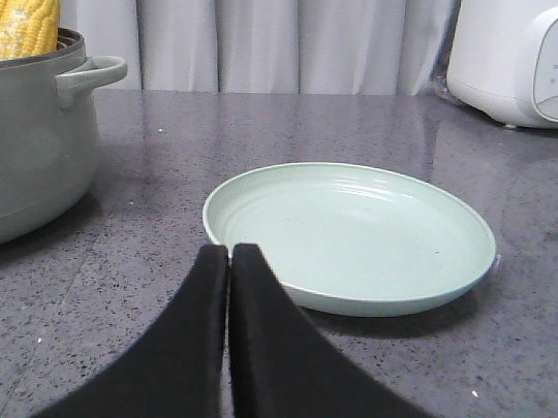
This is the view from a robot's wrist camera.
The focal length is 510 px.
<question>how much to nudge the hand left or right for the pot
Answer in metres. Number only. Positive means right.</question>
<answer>-0.142</answer>
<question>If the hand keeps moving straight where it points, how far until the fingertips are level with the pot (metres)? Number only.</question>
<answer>0.208</answer>
